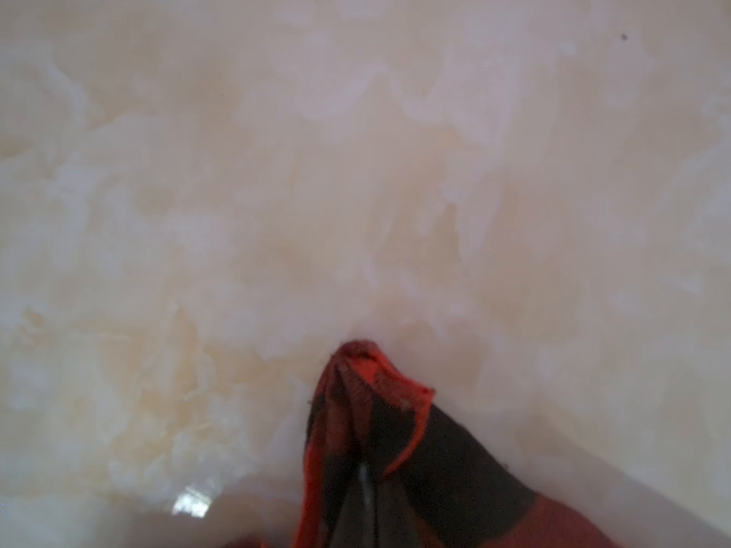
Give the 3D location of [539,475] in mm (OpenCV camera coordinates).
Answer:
(42, 45, 84)

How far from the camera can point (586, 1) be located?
0.263 feet

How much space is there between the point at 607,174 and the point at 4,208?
0.480ft

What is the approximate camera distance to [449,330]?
0.277 ft

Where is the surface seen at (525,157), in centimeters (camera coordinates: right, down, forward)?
(3.7, -2.5, 8.2)

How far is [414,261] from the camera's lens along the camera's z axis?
0.277 feet

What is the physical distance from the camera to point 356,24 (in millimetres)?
84

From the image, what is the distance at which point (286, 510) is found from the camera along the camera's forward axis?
8.9cm

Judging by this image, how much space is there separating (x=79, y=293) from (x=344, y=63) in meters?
0.084

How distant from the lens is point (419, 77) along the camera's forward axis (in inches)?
3.29

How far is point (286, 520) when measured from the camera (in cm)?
8.9

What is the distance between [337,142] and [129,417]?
8.2cm

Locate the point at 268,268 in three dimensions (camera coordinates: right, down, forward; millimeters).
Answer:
(-23, -1, 87)

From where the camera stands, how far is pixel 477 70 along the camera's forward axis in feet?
0.270

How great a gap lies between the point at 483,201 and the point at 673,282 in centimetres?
4.6

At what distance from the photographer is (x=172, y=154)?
88mm

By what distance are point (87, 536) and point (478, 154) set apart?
0.133 m

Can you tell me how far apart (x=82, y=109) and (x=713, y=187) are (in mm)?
149
